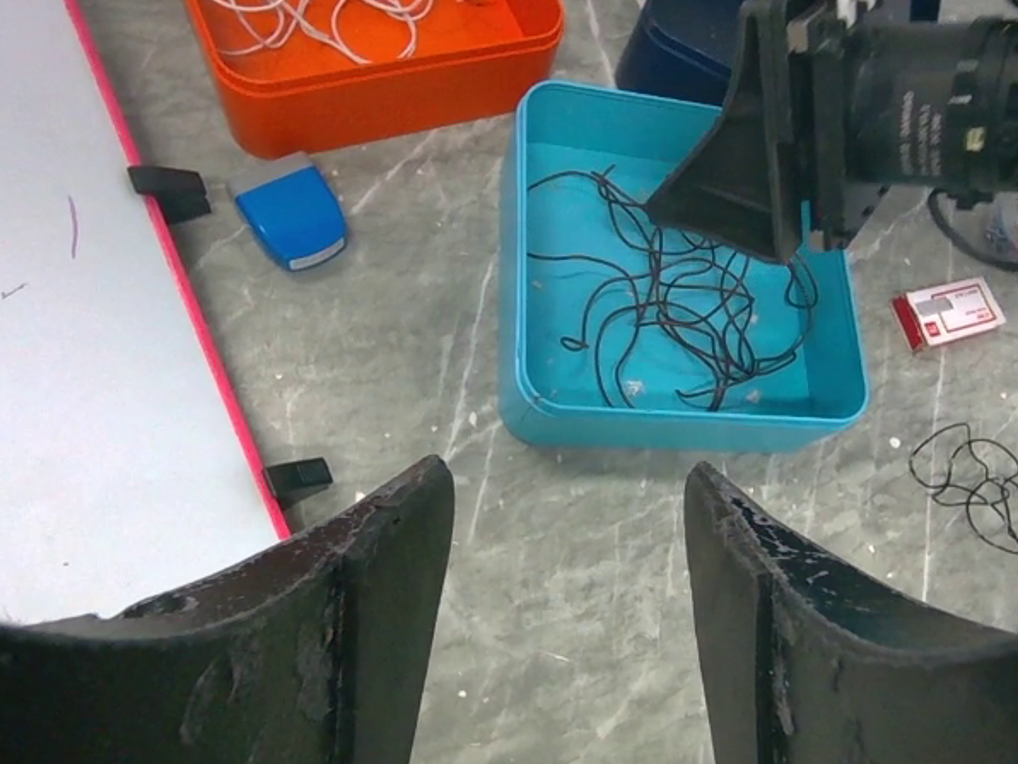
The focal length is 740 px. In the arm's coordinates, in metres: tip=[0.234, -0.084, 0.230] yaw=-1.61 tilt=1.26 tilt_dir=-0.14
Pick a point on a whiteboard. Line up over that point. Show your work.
Whiteboard: at (69, 491)
Going straight down, the gripper lands at: (448, 575)
Offset right in the picture ≈ -0.141 m
Offset up in the picture ≈ 0.015 m
Picture right, in the arm's axes = (cos(yaw), sin(yaw)) = (cos(-1.61), sin(-1.61)) = (-0.039, -0.999)
Picture up, in the arm's axes = (-sin(yaw), cos(yaw)) = (0.999, -0.039)
Move = offset right · picture right + offset up · picture up = -0.141 · (-0.039, -0.999) + 0.015 · (0.999, -0.039) = (0.020, 0.140) m
Target = tip + move = (0.234, -0.084) + (0.020, 0.140) = (0.254, 0.056) m
Length of the move = √(0.020² + 0.140²) = 0.141 m
Lined up before the move (within 0.02 m)? 0.141 ≥ 0.02, so no
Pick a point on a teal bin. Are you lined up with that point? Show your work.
Teal bin: at (586, 129)
Going straight down, the gripper lands at: (448, 575)
Offset right in the picture ≈ 0.055 m
Offset up in the picture ≈ 0.247 m
Picture right, in the arm's axes = (cos(yaw), sin(yaw)) = (cos(-1.61), sin(-1.61)) = (-0.039, -0.999)
Picture up, in the arm's axes = (-sin(yaw), cos(yaw)) = (0.999, -0.039)
Move = offset right · picture right + offset up · picture up = 0.055 · (-0.039, -0.999) + 0.247 · (0.999, -0.039) = (0.245, -0.065) m
Target = tip + move = (0.234, -0.084) + (0.245, -0.065) = (0.479, -0.149) m
Length of the move = √(0.245² + (-0.065)²) = 0.253 m
Lined up (within 0.02 m)? 0.253 ≥ 0.02, so no
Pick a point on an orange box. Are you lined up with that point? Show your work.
Orange box: at (310, 101)
Going straight down, the gripper lands at: (448, 575)
Offset right in the picture ≈ -0.091 m
Offset up in the picture ≈ 0.218 m
Picture right, in the arm's axes = (cos(yaw), sin(yaw)) = (cos(-1.61), sin(-1.61)) = (-0.039, -0.999)
Picture up, in the arm's axes = (-sin(yaw), cos(yaw)) = (0.999, -0.039)
Move = offset right · picture right + offset up · picture up = -0.091 · (-0.039, -0.999) + 0.218 · (0.999, -0.039) = (0.221, 0.082) m
Target = tip + move = (0.234, -0.084) + (0.221, 0.082) = (0.455, -0.002) m
Length of the move = √(0.221² + 0.082²) = 0.236 m
Lined up (within 0.02 m)? 0.236 ≥ 0.02, so no
